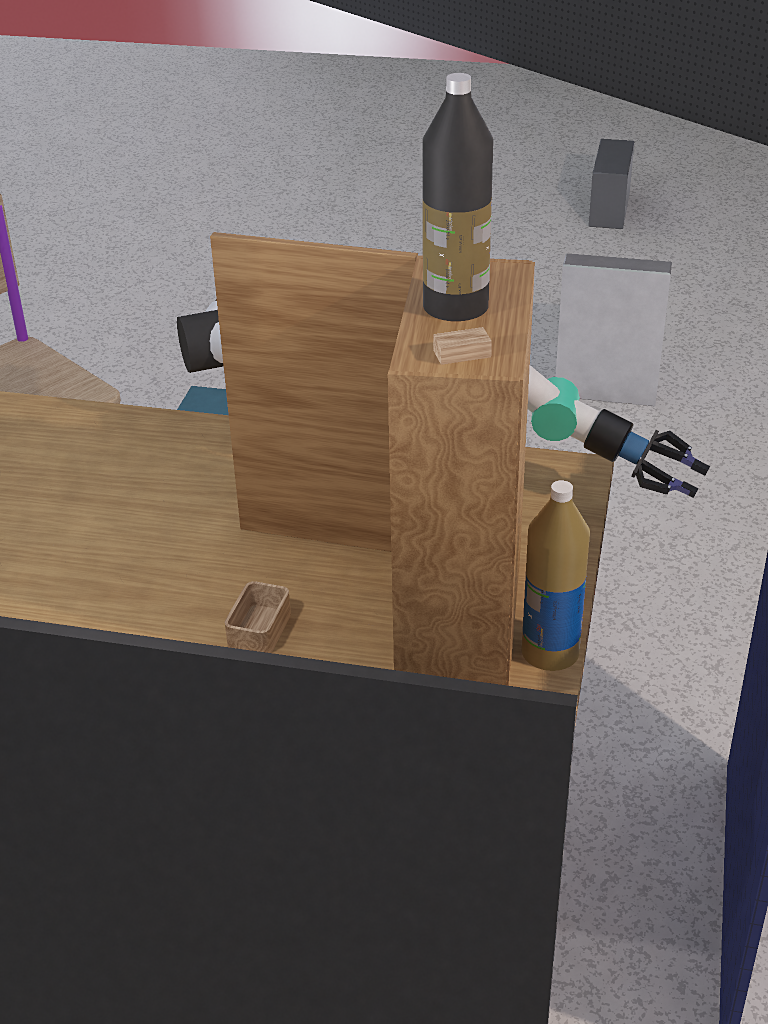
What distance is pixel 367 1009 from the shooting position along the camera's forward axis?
6.998 ft

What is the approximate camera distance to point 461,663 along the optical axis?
202.6 cm

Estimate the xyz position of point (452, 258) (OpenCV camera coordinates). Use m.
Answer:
(0.087, -0.324, 1.791)

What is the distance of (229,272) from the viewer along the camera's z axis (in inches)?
82.27

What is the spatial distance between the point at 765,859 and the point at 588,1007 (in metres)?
0.606

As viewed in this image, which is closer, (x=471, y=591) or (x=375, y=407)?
(x=471, y=591)

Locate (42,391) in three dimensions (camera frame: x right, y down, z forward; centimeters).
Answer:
(-81.4, -28.7, 334.3)

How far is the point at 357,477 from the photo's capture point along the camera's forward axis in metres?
2.260

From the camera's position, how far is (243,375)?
219.7 centimetres

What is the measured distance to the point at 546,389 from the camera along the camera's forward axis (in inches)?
90.49

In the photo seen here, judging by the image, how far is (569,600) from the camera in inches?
79.78

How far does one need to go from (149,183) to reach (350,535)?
134.29 inches

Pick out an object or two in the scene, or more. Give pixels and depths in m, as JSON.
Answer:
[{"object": "tray", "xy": [258, 617], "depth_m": 2.211}, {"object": "bottle", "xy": [457, 207], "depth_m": 1.748}]

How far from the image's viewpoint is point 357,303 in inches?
81.28

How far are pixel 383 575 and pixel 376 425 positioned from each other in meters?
0.261

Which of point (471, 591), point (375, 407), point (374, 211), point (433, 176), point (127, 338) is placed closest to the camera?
point (433, 176)

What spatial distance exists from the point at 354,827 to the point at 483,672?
30.5 cm
